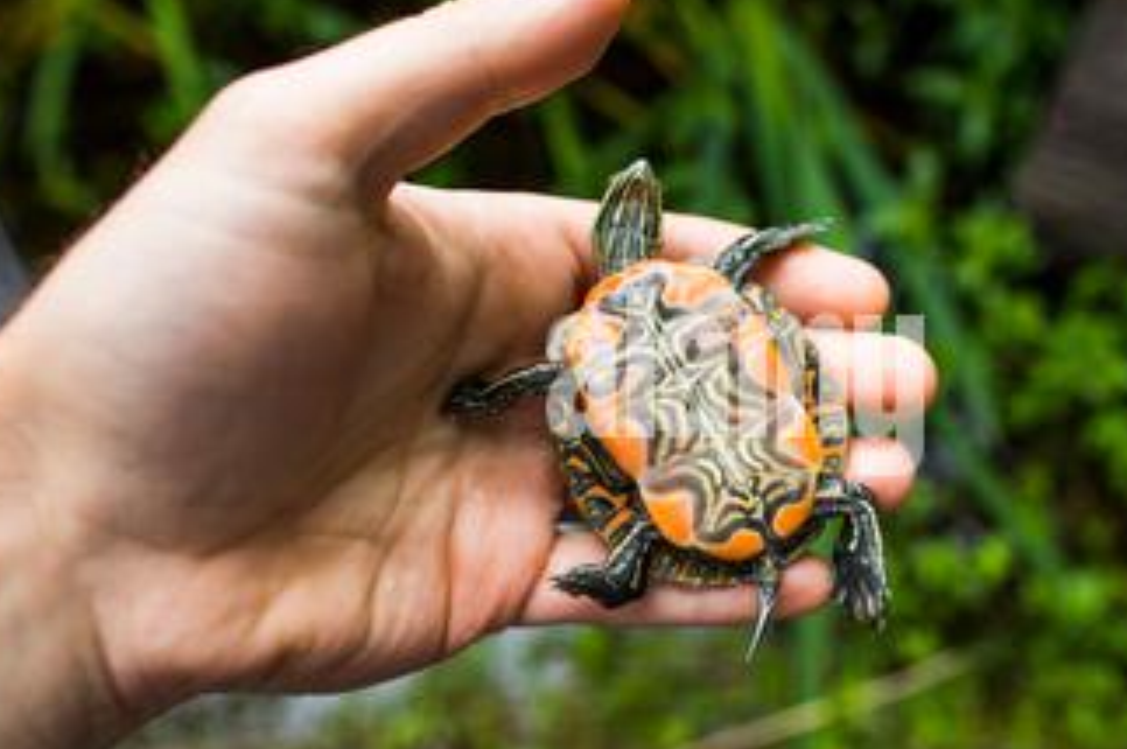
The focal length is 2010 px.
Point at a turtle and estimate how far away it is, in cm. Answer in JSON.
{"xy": [694, 421], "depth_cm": 34.8}
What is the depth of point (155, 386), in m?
0.317
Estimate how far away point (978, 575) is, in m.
0.454
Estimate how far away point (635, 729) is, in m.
0.449
